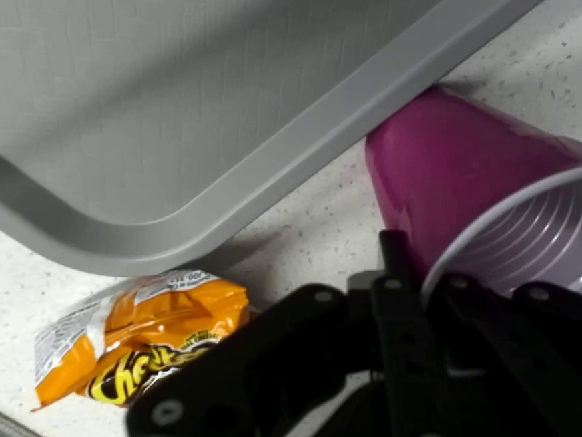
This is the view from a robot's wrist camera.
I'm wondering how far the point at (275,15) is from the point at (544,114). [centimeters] 14.4 cm.
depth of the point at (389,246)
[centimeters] 14.6 cm.
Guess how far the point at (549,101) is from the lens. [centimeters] 23.5 cm.
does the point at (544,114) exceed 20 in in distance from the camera No.
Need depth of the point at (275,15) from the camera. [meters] 0.194 m.
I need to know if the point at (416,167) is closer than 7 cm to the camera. No.
